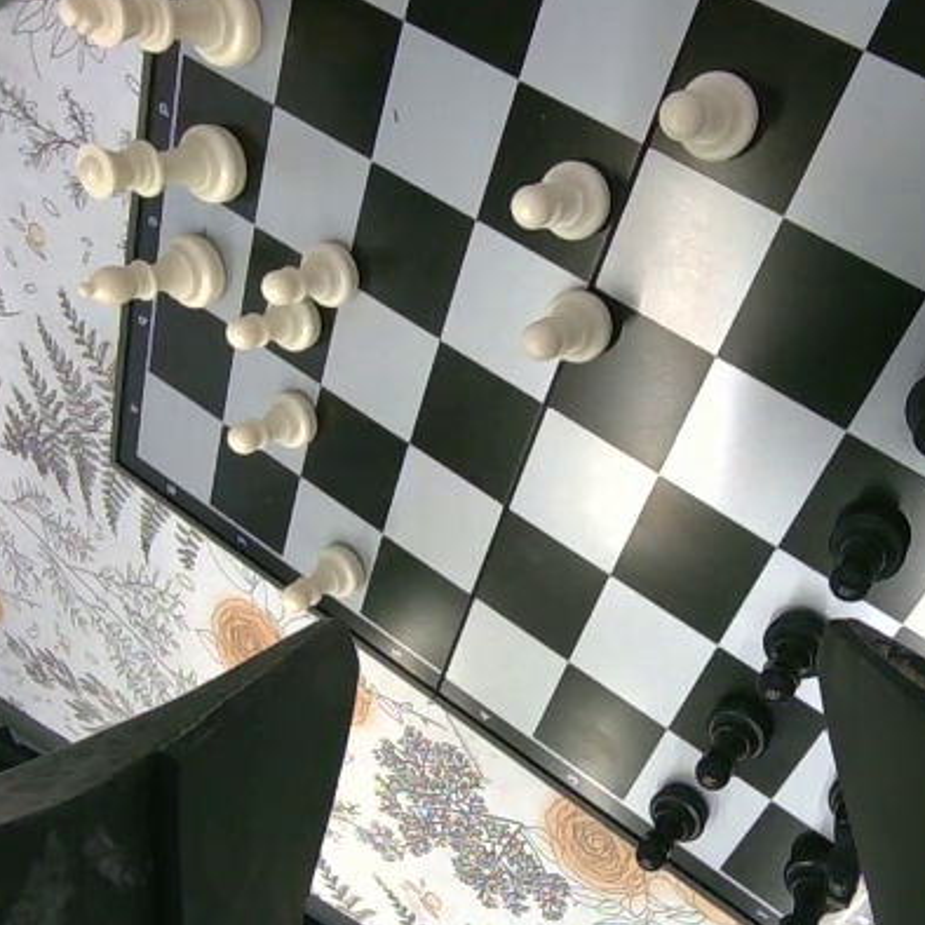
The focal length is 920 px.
For someone standing behind the camera and looking the same way, is the white pawn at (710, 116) to their left or right?
right
Rotate the picture 90 degrees anticlockwise: which edge, bottom or top, is the white pawn now closer to?
top
